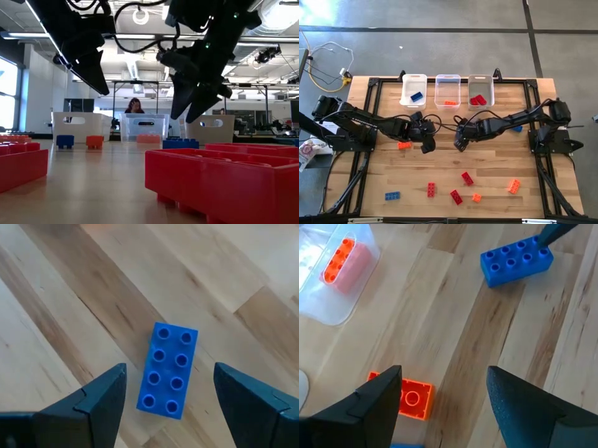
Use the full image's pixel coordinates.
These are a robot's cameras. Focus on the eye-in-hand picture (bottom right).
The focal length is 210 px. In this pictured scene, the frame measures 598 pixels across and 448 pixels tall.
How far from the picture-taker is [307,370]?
0.23 meters

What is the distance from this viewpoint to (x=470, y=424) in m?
0.20

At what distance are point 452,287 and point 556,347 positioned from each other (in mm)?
122

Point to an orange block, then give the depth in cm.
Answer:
(411, 398), 19.2 cm

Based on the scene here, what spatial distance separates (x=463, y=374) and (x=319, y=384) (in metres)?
0.16

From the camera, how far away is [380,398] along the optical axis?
0.07 metres

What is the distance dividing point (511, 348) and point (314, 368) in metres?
0.22

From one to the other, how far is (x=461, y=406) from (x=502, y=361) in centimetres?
5.9

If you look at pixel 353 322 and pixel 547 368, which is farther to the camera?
pixel 353 322

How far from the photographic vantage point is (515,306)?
0.23m

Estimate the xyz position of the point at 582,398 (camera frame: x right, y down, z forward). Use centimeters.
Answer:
(11.5, 5.4, 19.3)

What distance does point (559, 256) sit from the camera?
23.8 cm

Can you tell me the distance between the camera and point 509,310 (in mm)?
227

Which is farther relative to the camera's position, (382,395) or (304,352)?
(304,352)

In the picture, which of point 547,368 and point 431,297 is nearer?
point 547,368

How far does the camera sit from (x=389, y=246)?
275 mm

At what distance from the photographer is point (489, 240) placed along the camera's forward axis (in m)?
0.26

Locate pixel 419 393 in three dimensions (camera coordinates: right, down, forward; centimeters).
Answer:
(-2.7, 5.3, 19.2)
